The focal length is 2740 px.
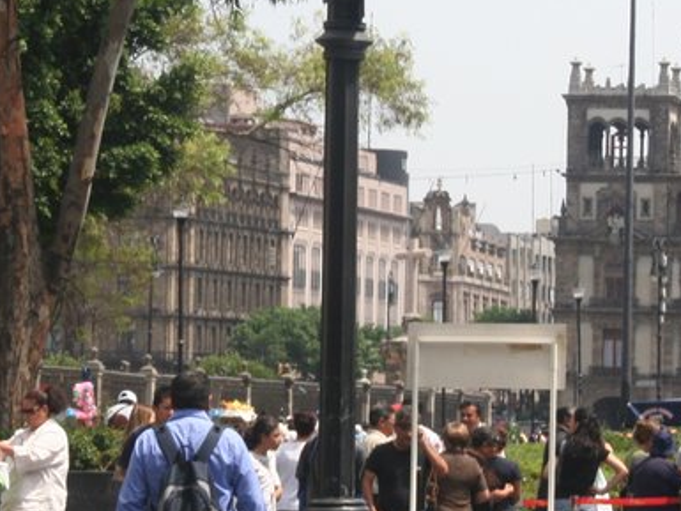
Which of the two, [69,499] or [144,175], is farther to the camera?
[144,175]

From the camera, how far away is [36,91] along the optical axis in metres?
38.1

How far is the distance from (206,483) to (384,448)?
837cm

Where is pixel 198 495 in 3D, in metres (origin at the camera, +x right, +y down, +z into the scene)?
(-0.64, 1.09, 12.47)

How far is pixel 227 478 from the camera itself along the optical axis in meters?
12.9

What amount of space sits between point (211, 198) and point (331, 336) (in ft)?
163

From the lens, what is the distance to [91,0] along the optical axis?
38878mm

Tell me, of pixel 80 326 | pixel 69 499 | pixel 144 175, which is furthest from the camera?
pixel 80 326

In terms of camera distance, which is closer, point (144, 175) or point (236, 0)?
point (236, 0)

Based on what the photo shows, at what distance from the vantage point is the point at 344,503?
13.1 m

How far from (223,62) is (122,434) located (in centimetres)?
3444

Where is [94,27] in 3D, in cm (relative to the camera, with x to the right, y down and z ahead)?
(-353, -328, 3926)

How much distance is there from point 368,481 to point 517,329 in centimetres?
736

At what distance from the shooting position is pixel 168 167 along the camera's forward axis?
41.6m

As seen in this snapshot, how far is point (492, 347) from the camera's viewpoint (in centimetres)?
1372

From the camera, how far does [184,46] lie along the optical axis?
187 feet

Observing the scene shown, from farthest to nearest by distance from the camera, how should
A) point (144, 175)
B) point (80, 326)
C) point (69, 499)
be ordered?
point (80, 326)
point (144, 175)
point (69, 499)

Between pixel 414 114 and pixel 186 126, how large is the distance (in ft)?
72.0

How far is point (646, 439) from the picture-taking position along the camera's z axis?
24662 millimetres

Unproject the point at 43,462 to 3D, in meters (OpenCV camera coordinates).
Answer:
(-2.14, 1.49, 19.77)

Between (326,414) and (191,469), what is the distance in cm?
77

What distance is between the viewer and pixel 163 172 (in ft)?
136
